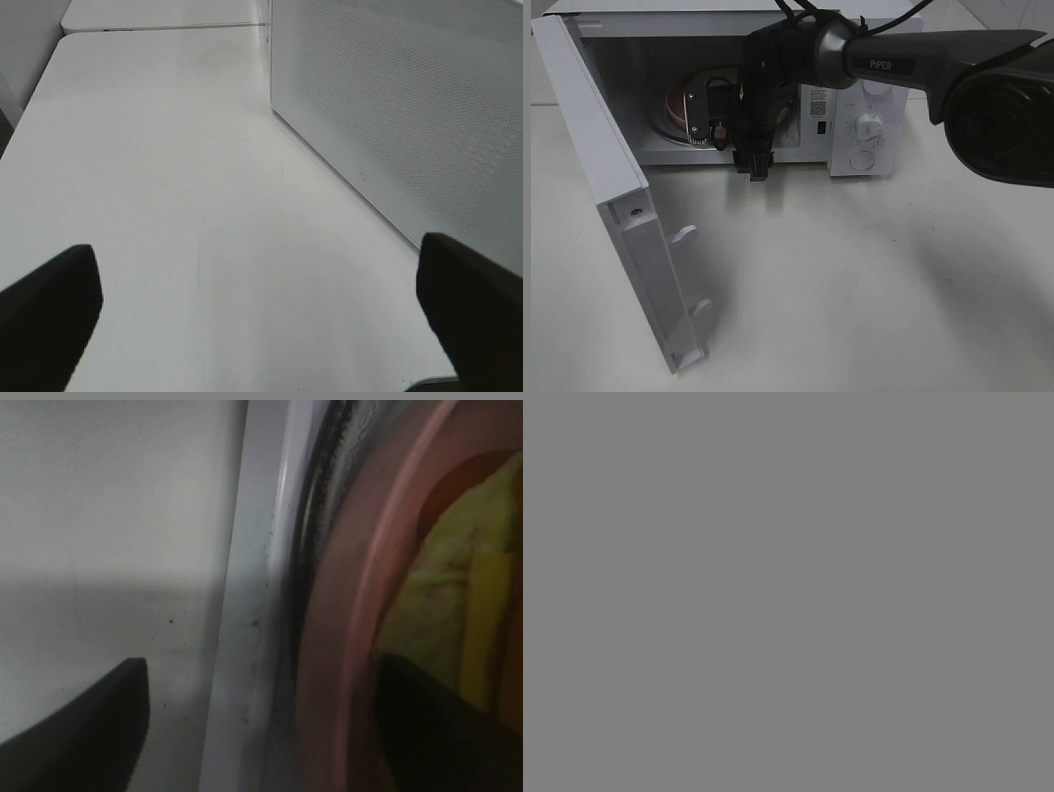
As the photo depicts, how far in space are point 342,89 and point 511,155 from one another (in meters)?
0.17

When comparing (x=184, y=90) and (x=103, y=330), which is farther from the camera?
(x=184, y=90)

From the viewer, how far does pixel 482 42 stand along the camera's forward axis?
10.00 inches

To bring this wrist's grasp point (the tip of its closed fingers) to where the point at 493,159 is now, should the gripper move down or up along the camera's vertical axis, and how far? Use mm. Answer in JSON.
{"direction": "up", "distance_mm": 45}

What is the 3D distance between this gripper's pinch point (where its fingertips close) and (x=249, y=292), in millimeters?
269

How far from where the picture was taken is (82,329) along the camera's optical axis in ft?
0.36

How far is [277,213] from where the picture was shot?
0.44 metres

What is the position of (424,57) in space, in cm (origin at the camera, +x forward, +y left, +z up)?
(29.7, -12.0, 8.8)

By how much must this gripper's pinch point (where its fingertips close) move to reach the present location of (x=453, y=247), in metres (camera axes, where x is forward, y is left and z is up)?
(-0.013, -0.052, 0.013)

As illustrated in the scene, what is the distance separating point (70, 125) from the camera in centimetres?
54.0

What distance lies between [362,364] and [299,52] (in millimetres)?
307

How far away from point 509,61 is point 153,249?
0.34m

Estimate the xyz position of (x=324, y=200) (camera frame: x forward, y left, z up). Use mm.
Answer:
(448, -71, -25)

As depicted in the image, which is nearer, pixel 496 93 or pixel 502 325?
pixel 502 325

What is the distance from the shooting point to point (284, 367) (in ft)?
1.10

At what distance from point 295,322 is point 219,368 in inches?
2.97

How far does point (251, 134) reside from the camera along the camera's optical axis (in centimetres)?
52.2

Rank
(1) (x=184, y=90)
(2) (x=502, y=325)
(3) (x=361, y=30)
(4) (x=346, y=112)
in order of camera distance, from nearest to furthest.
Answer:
(2) (x=502, y=325) < (3) (x=361, y=30) < (4) (x=346, y=112) < (1) (x=184, y=90)

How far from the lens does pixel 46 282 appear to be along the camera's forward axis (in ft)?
0.31

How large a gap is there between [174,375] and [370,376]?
6.27 inches

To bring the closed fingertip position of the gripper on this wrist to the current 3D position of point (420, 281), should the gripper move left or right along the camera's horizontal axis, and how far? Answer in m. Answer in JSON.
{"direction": "right", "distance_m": 0.048}

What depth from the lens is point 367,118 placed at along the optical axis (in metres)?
0.38

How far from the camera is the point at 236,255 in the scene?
405 millimetres

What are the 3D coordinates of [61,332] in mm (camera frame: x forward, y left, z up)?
(100, 49, -38)

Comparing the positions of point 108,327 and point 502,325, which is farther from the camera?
point 108,327

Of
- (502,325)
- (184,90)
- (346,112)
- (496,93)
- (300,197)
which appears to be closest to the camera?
(502,325)

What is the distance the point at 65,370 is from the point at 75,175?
1.372 feet
